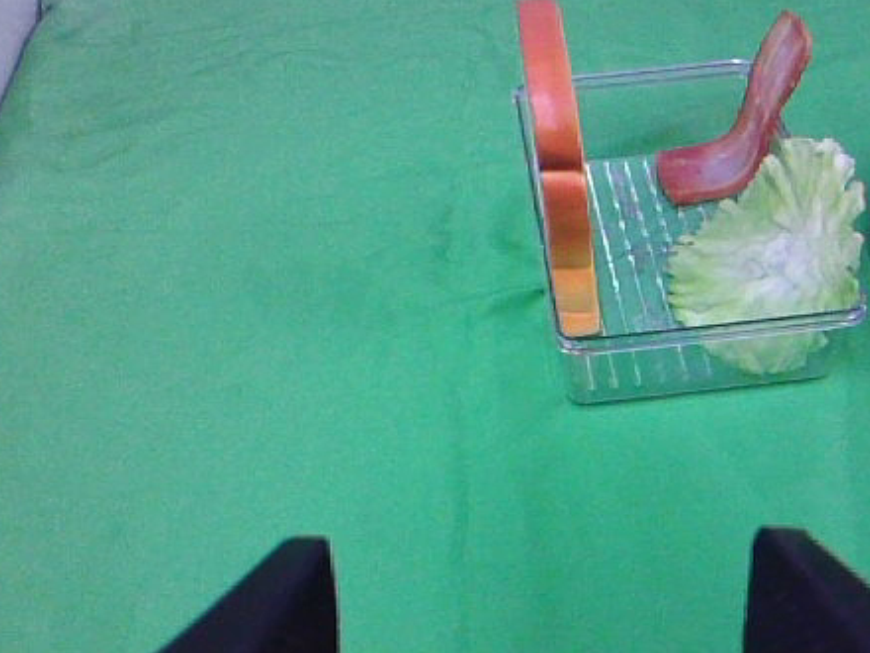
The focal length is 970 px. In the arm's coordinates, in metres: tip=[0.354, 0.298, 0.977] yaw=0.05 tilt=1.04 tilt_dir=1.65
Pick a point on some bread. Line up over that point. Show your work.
Bread: pixel (558, 159)
Where the gripper would land: below the image
Gap right in the image ≈ 0.007 m
Gap up in the image ≈ 0.246 m
Image right, in the arm's axes = (cos(yaw), sin(yaw)) = (cos(0.05), sin(0.05)) = (0.999, 0.050)
Image up, in the arm's axes = (-sin(yaw), cos(yaw)) = (-0.050, 0.999)
Move = gap right × image right + gap up × image up = 0.007 × (0.999, 0.050) + 0.246 × (-0.050, 0.999) = (-0.005, 0.246) m
New position = tip + move = (0.354, 0.298) + (-0.005, 0.246) = (0.349, 0.544) m
Distance to move = √((-0.005)² + 0.246²) = 0.246 m
Lined up already (within 0.02 m)? 0.246 ≥ 0.02, so no
